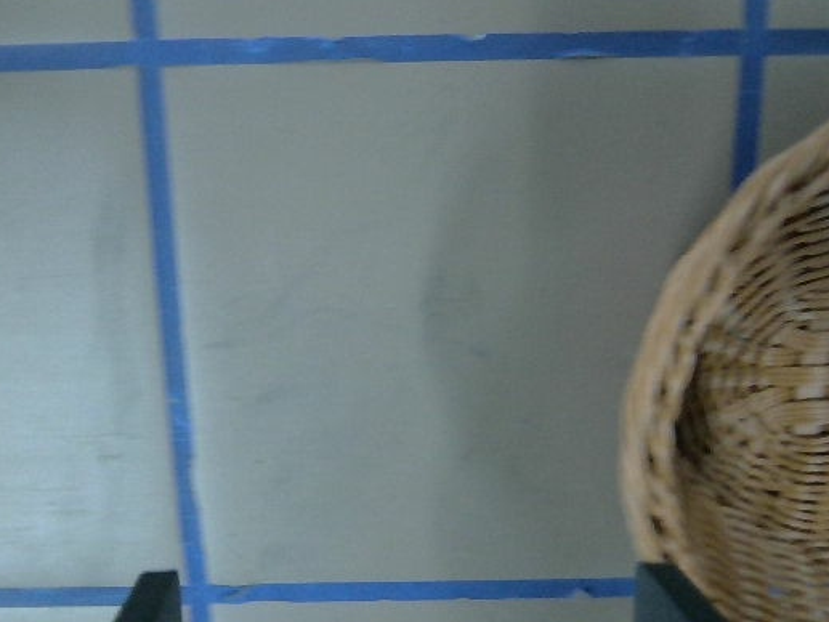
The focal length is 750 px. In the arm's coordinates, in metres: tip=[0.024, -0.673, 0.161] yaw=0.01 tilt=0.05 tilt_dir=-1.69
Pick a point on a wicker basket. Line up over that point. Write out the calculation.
Wicker basket: at (741, 396)
Where the gripper would land: (378, 388)
Gap right in the picture ≈ 0.149 m
Gap up in the picture ≈ -0.002 m
Picture right, in the arm's axes = (cos(yaw), sin(yaw)) = (cos(0.01), sin(0.01)) = (1.000, 0.010)
Picture up, in the arm's axes = (-sin(yaw), cos(yaw)) = (-0.010, 1.000)
Move = gap right × picture right + gap up × picture up = 0.149 × (1.000, 0.010) + (-0.002) × (-0.010, 1.000) = (0.149, -0.001) m
Goal = tip + move = (0.024, -0.673) + (0.149, -0.001) = (0.173, -0.674) m
Length of the move = √(0.149² + (-0.001)²) = 0.149 m
Lined up before moving (within 0.02 m)? 0.149 ≥ 0.02, so no
